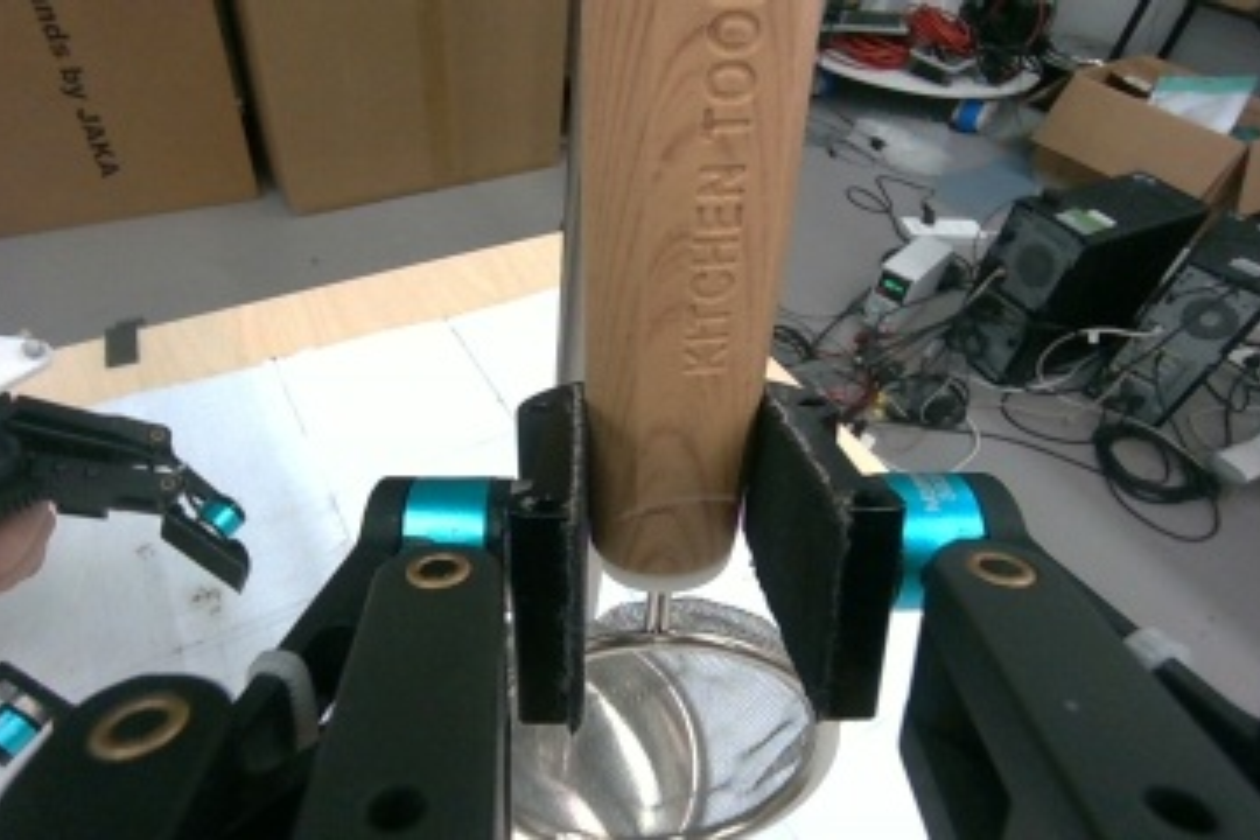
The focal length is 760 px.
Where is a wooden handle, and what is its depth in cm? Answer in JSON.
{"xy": [698, 64], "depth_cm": 7.7}
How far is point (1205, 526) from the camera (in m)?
1.40
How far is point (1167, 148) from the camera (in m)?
2.05
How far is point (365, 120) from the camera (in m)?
1.82
